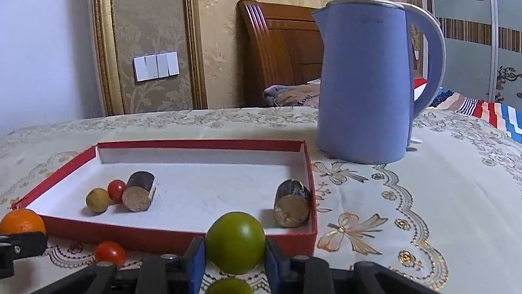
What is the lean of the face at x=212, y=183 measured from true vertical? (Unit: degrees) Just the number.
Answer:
89
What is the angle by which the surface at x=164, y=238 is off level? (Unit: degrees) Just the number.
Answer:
84
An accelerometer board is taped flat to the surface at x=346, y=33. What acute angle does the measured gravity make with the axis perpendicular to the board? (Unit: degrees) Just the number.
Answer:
88
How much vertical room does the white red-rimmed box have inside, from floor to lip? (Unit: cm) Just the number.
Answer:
3.2
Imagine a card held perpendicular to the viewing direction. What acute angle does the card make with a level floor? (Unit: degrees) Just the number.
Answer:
68
